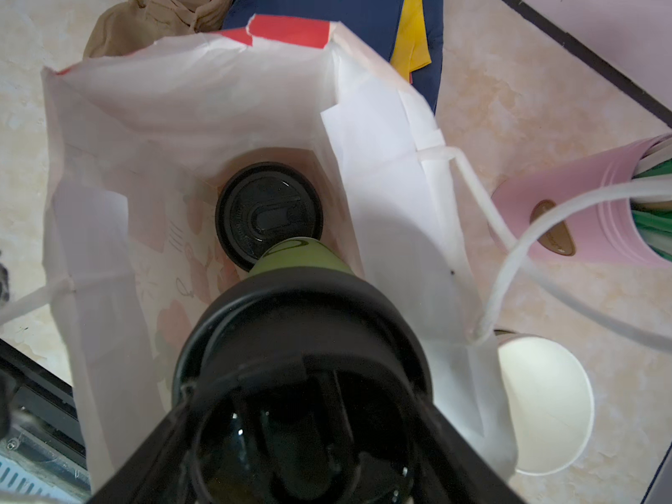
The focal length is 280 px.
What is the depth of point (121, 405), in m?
0.113
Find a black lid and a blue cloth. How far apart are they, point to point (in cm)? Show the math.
Black lid: at (268, 205), depth: about 22.0 cm
Blue cloth: at (371, 18), depth: about 32.6 cm
Difference across the image: about 23.9 cm
Depth difference = 32.6 - 22.0 = 10.6 cm
Distance = sqrt(difference across the image^2 + depth difference^2) = sqrt(23.9^2 + 10.6^2) = 26.1 cm
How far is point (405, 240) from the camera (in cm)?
13.2
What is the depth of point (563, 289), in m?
0.379
